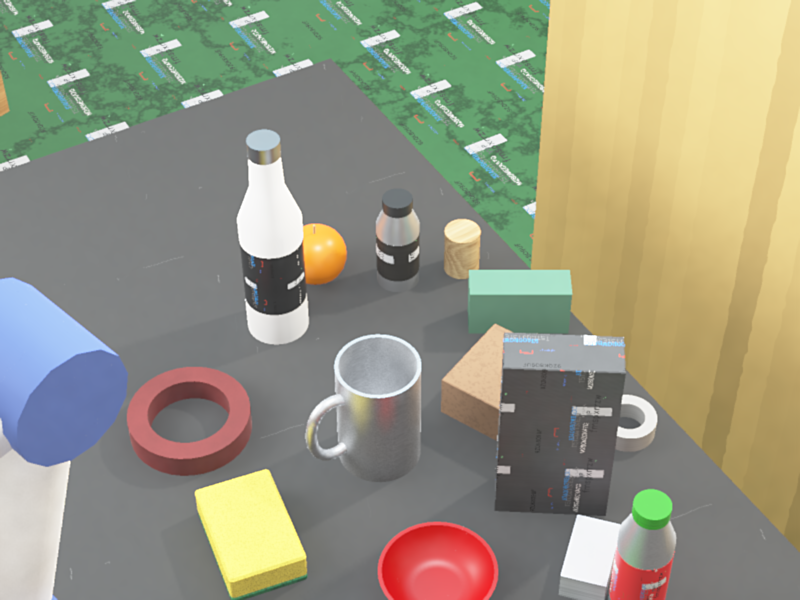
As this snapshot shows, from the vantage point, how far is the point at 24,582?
1.00 m

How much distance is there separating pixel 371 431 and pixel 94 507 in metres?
0.26

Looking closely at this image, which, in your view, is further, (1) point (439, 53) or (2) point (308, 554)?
(1) point (439, 53)

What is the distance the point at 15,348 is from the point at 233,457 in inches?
20.68

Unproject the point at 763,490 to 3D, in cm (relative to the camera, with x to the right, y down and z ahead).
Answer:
(46.7, 24.5, 199.8)

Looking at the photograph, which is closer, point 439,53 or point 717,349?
point 717,349

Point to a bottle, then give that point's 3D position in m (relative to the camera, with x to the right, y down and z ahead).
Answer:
[644,550], at (0.192, 0.197, 1.222)

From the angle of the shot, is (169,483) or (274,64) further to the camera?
(274,64)

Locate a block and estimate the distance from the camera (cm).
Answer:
[589, 559], 130.6 cm

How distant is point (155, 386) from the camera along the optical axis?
145.4 cm

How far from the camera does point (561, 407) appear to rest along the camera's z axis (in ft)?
4.19

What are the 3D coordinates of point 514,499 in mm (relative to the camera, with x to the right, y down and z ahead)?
(100, 175, 1363)

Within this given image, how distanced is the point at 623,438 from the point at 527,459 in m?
0.13

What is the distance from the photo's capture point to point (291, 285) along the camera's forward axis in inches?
58.21

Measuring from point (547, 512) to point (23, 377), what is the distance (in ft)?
1.98

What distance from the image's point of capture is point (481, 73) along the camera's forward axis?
10.025ft

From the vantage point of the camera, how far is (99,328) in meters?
1.54

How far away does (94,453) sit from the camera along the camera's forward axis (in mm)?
1427

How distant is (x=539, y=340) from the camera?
1.27 metres
